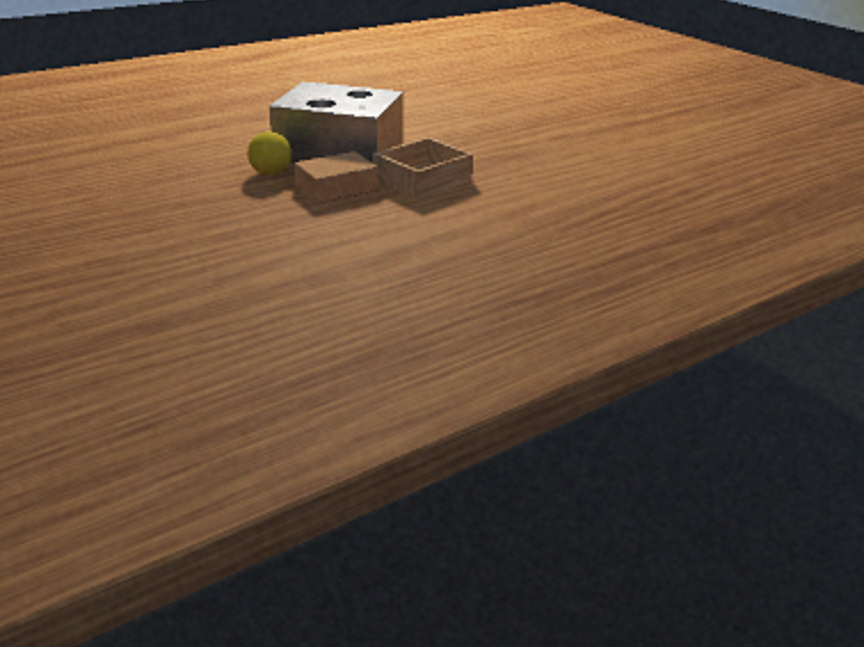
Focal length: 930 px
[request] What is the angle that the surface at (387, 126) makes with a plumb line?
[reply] 1°.
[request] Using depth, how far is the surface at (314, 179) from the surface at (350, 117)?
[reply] 3 in.
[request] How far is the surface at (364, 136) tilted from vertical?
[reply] 0°.
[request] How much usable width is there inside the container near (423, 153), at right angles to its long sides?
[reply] 2 in.
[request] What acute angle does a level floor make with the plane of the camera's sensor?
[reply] 59°.
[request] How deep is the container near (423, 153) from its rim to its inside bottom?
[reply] 1 in.
